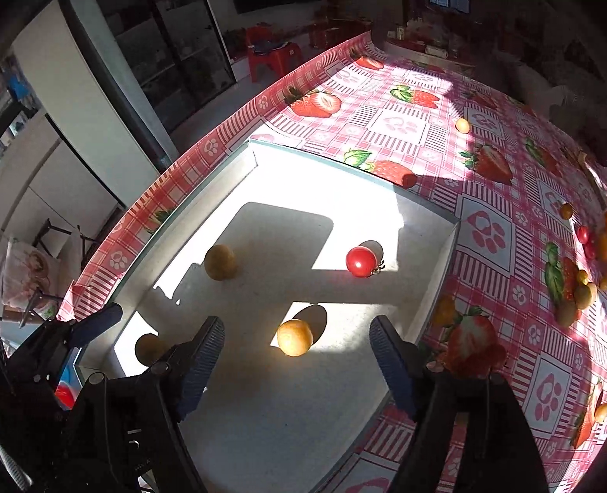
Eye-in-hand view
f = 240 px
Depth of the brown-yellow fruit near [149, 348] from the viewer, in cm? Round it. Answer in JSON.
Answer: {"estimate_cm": 13}
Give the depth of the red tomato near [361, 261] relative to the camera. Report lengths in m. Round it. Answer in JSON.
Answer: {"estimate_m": 0.16}
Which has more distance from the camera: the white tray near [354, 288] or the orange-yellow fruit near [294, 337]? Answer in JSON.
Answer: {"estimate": "white tray"}
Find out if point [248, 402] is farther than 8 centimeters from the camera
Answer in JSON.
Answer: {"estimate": true}
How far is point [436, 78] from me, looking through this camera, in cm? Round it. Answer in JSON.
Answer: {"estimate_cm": 35}
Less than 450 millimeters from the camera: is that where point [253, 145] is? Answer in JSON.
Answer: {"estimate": true}
